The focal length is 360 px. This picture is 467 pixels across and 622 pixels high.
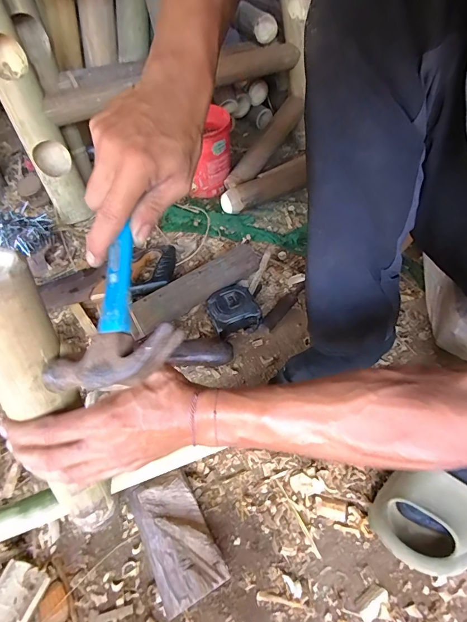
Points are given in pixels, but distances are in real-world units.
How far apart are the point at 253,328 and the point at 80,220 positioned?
0.463 meters

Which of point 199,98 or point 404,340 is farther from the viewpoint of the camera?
point 404,340

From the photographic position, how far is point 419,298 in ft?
2.105

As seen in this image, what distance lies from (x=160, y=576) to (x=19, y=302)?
1.070 ft

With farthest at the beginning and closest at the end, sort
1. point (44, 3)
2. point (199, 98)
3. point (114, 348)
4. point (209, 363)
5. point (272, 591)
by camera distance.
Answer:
point (44, 3)
point (209, 363)
point (272, 591)
point (199, 98)
point (114, 348)

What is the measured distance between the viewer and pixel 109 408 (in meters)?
0.278

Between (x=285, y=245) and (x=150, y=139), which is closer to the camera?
(x=150, y=139)

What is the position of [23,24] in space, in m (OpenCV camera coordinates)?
(-0.397, -0.542, 0.676)

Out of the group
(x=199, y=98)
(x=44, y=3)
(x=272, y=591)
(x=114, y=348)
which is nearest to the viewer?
(x=114, y=348)

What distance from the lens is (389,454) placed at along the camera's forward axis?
261 millimetres

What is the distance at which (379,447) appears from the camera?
10.30 inches

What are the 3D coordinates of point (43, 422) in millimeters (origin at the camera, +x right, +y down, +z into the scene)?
(-143, 84, 269)

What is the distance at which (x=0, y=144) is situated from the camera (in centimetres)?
102.9

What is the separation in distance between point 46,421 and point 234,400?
0.472 feet

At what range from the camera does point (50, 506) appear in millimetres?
380

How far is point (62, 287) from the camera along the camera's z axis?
0.667 metres

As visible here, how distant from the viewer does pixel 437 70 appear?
0.259m

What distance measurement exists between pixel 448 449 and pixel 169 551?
11.84 inches

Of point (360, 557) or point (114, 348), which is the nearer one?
point (114, 348)

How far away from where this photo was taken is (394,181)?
0.321m

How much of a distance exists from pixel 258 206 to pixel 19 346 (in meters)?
0.649

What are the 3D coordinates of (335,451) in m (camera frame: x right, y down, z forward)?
(0.078, 0.108, 0.275)

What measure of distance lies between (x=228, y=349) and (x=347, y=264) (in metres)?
0.241
